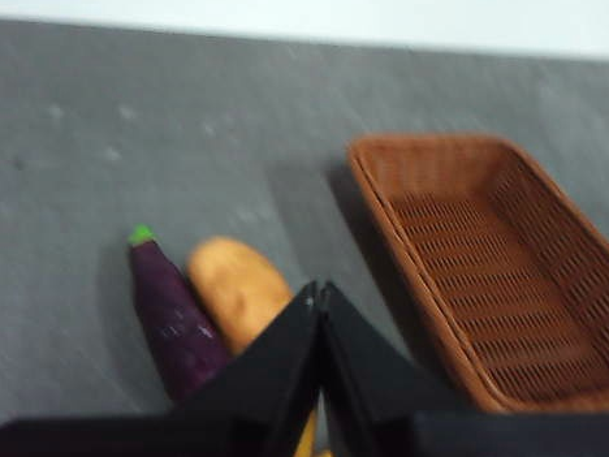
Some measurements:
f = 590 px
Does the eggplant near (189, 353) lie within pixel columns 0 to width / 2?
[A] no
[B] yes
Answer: B
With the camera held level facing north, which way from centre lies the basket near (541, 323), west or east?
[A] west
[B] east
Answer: B
